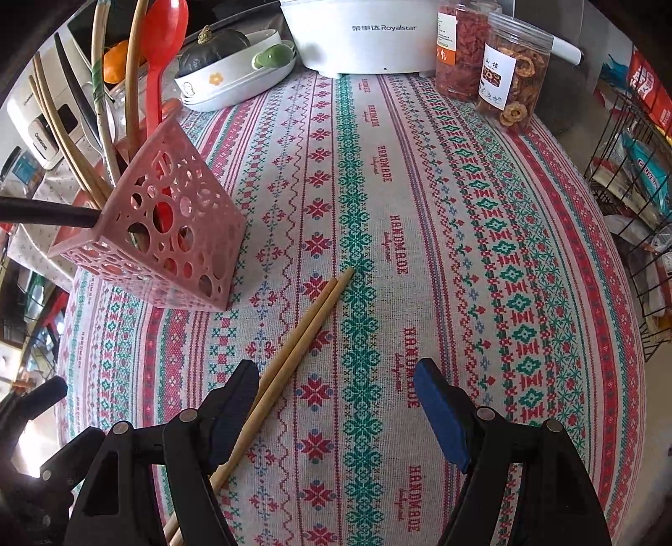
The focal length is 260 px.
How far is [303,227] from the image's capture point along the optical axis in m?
0.159

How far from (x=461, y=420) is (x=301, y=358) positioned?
0.276ft

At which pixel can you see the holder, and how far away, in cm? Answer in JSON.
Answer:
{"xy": [164, 227], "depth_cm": 9.4}

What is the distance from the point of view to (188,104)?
0.744ft

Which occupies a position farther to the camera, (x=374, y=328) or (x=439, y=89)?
(x=439, y=89)

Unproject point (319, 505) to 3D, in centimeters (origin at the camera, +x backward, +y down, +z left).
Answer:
(-10.0, 10.6, 0.9)

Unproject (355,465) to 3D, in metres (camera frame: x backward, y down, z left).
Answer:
(-0.106, 0.082, -0.008)

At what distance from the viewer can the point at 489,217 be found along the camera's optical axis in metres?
0.141

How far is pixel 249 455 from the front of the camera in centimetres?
11.4

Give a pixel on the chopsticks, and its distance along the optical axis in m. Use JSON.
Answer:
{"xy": [307, 328], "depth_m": 0.131}

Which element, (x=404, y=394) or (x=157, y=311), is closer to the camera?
(x=404, y=394)

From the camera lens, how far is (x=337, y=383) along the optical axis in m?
0.122

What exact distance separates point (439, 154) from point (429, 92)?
0.117 metres

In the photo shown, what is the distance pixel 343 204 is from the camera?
161 mm

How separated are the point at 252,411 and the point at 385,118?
0.803 ft

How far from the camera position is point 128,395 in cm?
13.8

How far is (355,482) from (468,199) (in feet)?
0.589

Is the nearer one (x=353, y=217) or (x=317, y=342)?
(x=317, y=342)

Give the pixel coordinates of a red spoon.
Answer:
(161, 50)

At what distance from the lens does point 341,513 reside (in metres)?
0.096
